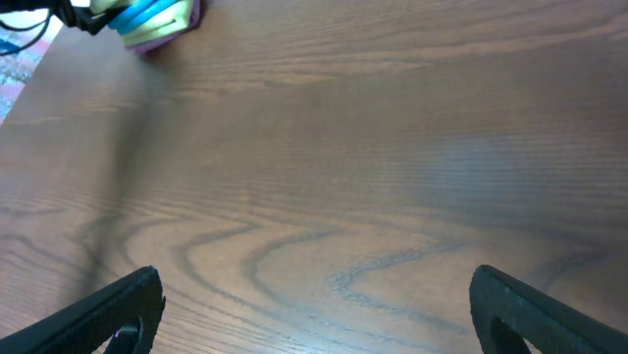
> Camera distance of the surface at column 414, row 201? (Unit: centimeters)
Maybe 28 centimeters.
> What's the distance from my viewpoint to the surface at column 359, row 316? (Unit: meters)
Maybe 0.26 meters.
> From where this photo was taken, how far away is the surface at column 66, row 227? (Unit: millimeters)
The surface at column 66, row 227 sits about 473 millimeters away.
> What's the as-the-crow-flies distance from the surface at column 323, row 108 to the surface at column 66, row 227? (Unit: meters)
It comes to 0.43 meters.
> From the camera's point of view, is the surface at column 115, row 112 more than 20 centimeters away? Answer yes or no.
yes
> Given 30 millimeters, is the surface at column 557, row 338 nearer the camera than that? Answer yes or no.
no
